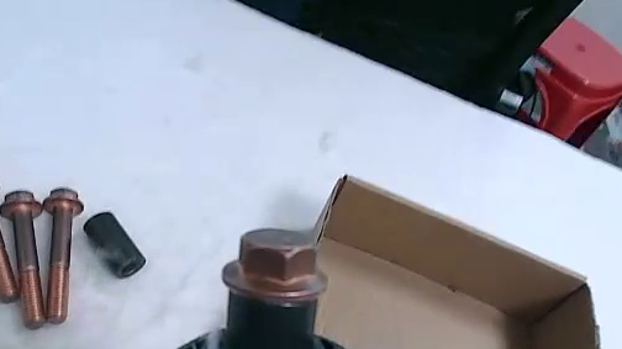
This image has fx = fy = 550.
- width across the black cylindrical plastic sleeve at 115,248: 20 mm
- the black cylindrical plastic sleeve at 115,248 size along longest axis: 42 mm
